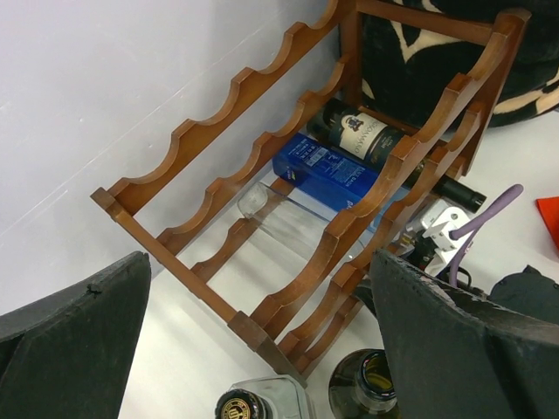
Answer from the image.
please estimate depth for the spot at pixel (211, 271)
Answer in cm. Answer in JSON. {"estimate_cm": 58.6}
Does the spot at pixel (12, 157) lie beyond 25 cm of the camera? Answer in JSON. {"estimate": true}
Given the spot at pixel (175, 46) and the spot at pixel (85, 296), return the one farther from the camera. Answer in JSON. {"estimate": "spot at pixel (175, 46)"}
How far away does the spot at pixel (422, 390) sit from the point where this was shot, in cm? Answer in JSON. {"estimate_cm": 10.1}
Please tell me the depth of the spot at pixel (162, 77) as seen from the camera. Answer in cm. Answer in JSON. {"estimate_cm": 45.3}
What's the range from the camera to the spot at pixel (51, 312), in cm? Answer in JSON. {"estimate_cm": 8.4}
